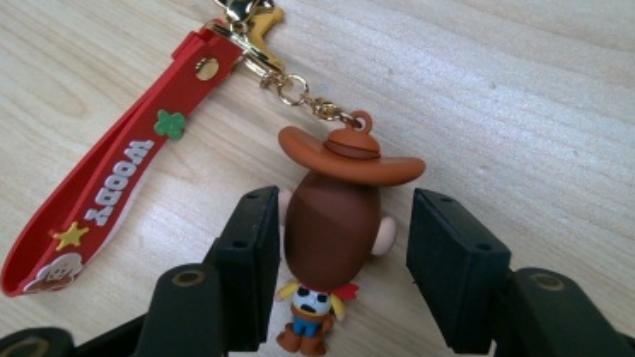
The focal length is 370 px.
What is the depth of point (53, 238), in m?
0.121
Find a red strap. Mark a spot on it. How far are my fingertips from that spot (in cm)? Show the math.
Where the fingertips would meet: pixel (344, 226), depth ≈ 11.2 cm
Red strap: pixel (67, 229), depth ≈ 11.4 cm
Forward = object depth − fingertip depth = 11.4 − 11.2 = 0.2 cm
Right of the fingertips ≈ -8.5 cm
Down from the fingertips ≈ 0.1 cm
Total distance = √(forward² + right² + down²) = √(0.2² + (-8.5)² + 0.1²) = 8.5 cm
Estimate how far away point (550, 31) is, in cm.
11.8
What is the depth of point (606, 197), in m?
0.116
